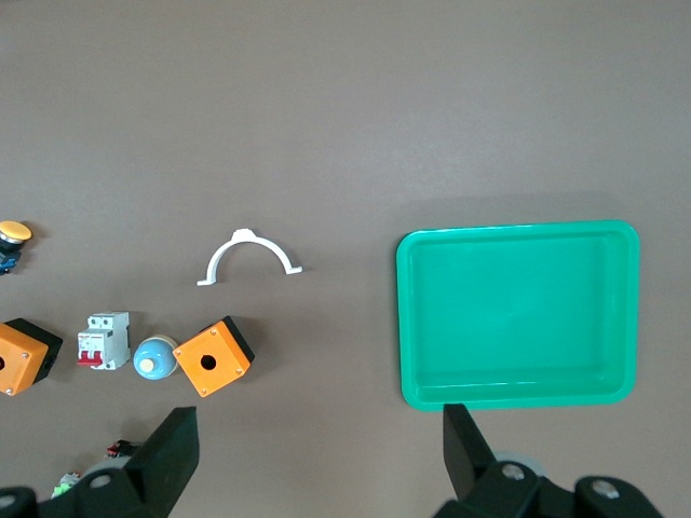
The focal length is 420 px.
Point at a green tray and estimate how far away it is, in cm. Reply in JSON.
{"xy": [519, 313], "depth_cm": 60.8}
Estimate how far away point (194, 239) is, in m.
0.61
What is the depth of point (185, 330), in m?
0.63
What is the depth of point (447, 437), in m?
0.14
